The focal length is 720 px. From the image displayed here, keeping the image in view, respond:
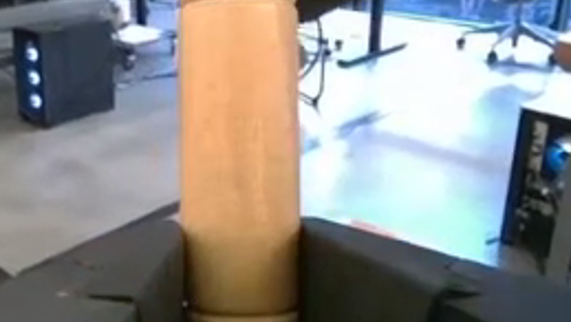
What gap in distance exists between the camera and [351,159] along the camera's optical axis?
10.316 ft

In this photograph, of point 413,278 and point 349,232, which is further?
point 349,232

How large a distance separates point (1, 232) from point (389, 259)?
8.394 feet

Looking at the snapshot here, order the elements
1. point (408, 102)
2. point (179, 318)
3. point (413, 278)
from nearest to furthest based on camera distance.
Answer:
point (413, 278), point (179, 318), point (408, 102)

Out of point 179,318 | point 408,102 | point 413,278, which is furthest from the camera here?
point 408,102

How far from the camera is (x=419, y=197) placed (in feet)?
9.306

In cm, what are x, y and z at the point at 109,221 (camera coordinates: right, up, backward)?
(-64.2, -22.1, -254.2)

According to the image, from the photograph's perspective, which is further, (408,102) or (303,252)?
(408,102)

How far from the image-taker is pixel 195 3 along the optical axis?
10.2cm

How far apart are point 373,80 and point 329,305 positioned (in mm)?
4177

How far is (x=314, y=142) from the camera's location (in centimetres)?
331.4

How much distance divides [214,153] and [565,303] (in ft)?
0.167

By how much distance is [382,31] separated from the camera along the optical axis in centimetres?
473.9

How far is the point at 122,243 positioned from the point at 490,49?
190.10 inches

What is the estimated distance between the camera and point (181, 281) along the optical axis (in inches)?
3.87

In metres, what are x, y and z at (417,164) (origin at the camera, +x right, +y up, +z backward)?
(0.538, -0.011, -3.128)

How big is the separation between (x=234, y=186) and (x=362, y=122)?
3508 millimetres

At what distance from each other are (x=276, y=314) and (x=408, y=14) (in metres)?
5.000

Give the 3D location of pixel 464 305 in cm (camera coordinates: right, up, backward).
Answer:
(1.5, -1.2, -6.4)

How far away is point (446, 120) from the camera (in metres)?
3.633

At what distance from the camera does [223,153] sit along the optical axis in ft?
0.330

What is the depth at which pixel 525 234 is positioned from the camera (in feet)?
8.245

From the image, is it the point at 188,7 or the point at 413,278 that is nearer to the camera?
the point at 413,278
